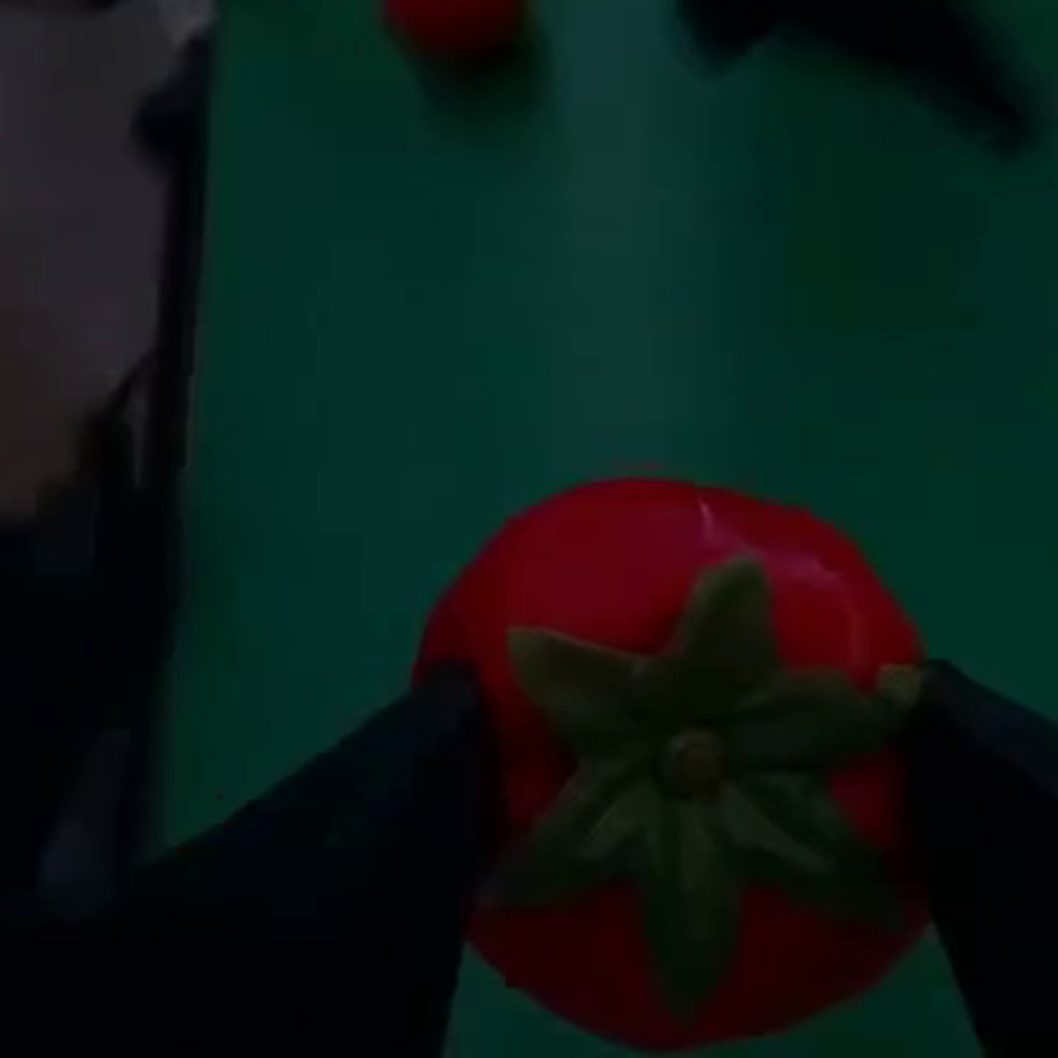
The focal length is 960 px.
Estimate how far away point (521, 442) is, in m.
0.390
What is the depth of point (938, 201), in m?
0.397
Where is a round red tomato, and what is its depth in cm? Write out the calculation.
Pixel: (680, 630)
Edges: (506, 793), (898, 716)
Span in the image = √((898 - 506)² + (793 - 716)²) = 399 px
Physical span ≈ 4.0 cm
Distance = focal length × physical span / span in the image = 960 × 4.0 / 399 = 9.6 cm
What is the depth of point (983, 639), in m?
0.331
